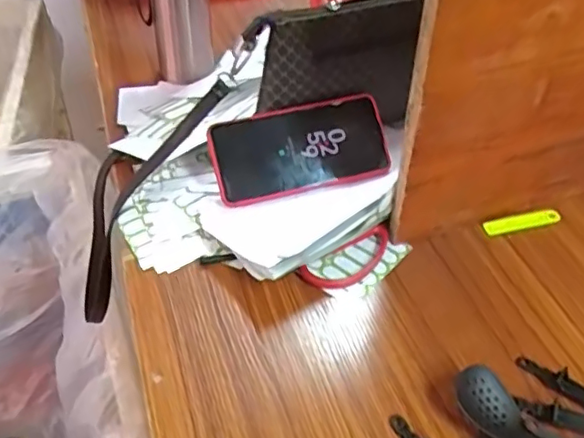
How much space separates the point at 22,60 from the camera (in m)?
1.174

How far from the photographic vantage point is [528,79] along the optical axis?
0.453m

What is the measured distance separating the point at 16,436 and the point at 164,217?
801 millimetres

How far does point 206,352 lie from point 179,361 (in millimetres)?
21

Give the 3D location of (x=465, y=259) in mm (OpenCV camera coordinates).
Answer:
(155, 36, 518)

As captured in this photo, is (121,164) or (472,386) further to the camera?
(121,164)

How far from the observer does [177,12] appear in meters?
0.675

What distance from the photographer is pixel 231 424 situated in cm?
40.3

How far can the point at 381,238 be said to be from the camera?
530 mm

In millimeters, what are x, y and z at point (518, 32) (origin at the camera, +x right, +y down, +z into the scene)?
(165, -136, 422)

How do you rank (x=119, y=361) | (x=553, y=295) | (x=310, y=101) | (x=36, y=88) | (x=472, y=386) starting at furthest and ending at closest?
1. (x=36, y=88)
2. (x=119, y=361)
3. (x=310, y=101)
4. (x=553, y=295)
5. (x=472, y=386)

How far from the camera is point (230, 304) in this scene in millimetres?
477

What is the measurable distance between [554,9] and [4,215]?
824 millimetres

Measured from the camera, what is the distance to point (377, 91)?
0.573 metres

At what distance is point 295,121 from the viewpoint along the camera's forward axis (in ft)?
1.777

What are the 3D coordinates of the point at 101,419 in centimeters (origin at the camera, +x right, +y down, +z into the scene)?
(-19.9, 21.0, 60.7)

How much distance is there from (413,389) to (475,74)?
0.237 metres

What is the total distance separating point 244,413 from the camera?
0.409 m

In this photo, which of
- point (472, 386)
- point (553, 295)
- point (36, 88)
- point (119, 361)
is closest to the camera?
point (472, 386)

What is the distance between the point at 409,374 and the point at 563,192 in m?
0.259

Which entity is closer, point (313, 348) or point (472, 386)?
point (472, 386)

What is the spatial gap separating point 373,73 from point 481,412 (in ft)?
1.068

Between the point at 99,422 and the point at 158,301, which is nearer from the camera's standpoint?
the point at 158,301
